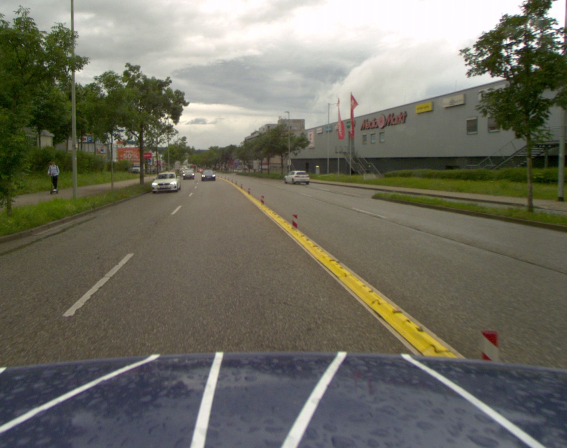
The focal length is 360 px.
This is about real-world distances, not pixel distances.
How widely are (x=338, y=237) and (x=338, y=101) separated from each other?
3821 centimetres

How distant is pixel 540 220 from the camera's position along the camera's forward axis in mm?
11530

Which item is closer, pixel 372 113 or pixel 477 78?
pixel 477 78

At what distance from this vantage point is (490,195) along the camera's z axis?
73.3 ft

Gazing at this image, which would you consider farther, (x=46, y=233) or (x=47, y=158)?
(x=47, y=158)

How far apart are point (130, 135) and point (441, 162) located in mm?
34796

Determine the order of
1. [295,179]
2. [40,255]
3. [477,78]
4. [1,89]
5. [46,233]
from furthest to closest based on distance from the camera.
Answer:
[295,179]
[477,78]
[46,233]
[1,89]
[40,255]

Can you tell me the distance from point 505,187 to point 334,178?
22.9 meters

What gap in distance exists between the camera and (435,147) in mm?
45509

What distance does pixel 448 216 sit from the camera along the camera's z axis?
46.5 ft

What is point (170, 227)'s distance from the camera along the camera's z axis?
10290 mm

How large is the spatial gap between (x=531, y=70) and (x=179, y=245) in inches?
420

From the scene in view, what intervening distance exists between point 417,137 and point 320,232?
43.5m

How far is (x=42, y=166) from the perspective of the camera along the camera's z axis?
90.3 ft

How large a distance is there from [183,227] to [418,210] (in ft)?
31.2

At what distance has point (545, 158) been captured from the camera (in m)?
33.5

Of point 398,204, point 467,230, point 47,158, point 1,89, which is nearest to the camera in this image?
point 1,89

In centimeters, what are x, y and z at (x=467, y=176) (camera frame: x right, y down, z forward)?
(1323, -372, 2960)

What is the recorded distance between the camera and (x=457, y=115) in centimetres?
4181

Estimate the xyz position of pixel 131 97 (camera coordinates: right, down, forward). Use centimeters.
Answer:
(-864, -704, 1857)

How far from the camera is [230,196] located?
20885 mm

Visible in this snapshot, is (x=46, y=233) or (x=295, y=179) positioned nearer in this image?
(x=46, y=233)

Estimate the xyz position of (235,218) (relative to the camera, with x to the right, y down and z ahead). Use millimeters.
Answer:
(-1675, -204, 11961)
